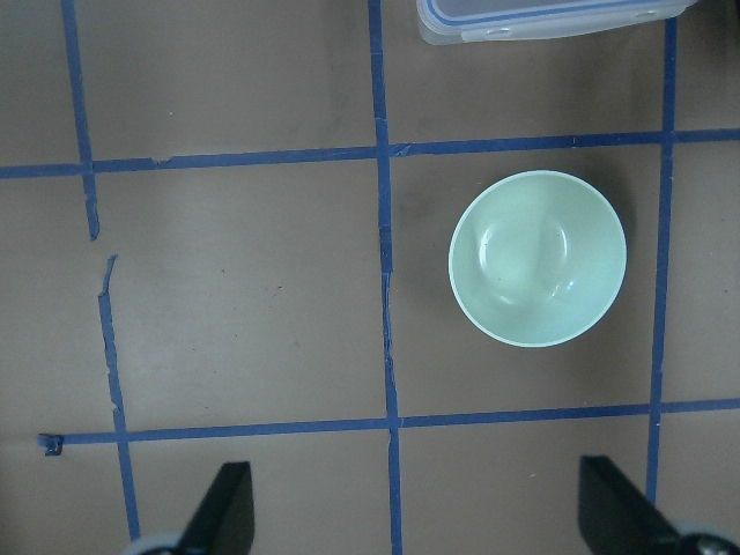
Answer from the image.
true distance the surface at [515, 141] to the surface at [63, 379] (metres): 0.443
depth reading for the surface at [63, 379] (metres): 0.476
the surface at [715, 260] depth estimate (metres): 0.464
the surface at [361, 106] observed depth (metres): 0.439
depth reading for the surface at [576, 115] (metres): 0.442
